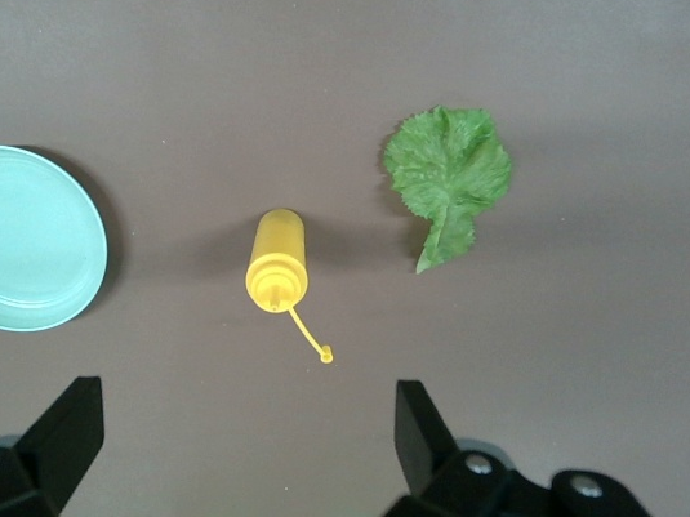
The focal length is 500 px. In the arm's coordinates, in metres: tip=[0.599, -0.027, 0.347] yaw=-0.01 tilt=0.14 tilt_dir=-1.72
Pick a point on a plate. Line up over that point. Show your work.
Plate: at (7, 234)
Where the gripper would land: (279, 182)
Error right in the picture ≈ -0.282 m
Error up in the picture ≈ -0.053 m
Picture right, in the arm's axes = (cos(yaw), sin(yaw)) = (cos(-0.01), sin(-0.01)) = (1.000, -0.010)
Picture up, in the arm's axes = (-sin(yaw), cos(yaw)) = (0.010, 1.000)
Move = error right × picture right + error up × picture up = -0.282 × (1.000, -0.010) + (-0.053) × (0.010, 1.000) = (-0.283, -0.050) m
Target = tip + move = (0.599, -0.027) + (-0.283, -0.050) = (0.316, -0.077) m
Distance to move = √((-0.283)² + (-0.050)²) = 0.287 m
Lined up before moving (within 0.02 m)? 0.287 ≥ 0.02, so no
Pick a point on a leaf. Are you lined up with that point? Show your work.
Leaf: at (445, 156)
Where the gripper would land: (279, 182)
Error right in the picture ≈ 0.161 m
Error up in the picture ≈ 0.026 m
Picture right, in the arm's axes = (cos(yaw), sin(yaw)) = (cos(-0.01), sin(-0.01)) = (1.000, -0.010)
Picture up, in the arm's axes = (-sin(yaw), cos(yaw)) = (0.010, 1.000)
Move = error right × picture right + error up × picture up = 0.161 × (1.000, -0.010) + 0.026 × (0.010, 1.000) = (0.161, 0.024) m
Target = tip + move = (0.599, -0.027) + (0.161, 0.024) = (0.760, -0.003) m
Distance to move = √(0.161² + 0.024²) = 0.163 m
Lined up (within 0.02 m)? 0.163 ≥ 0.02, so no
